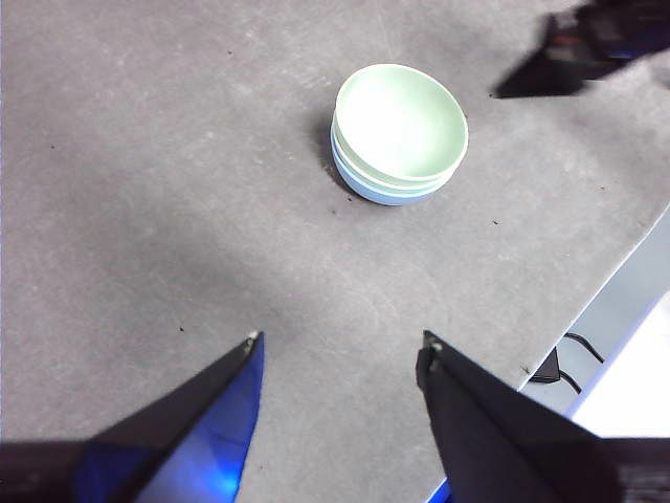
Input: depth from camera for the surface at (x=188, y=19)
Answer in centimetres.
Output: about 59.1 cm
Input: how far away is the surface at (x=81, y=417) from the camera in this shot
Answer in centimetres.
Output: about 39.3 cm
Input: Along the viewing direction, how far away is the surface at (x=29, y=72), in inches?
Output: about 20.6 in
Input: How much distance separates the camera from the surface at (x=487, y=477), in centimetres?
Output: about 8.8 cm
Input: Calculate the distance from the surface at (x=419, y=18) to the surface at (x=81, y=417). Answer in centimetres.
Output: about 61.8 cm
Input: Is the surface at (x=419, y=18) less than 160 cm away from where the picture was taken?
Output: yes
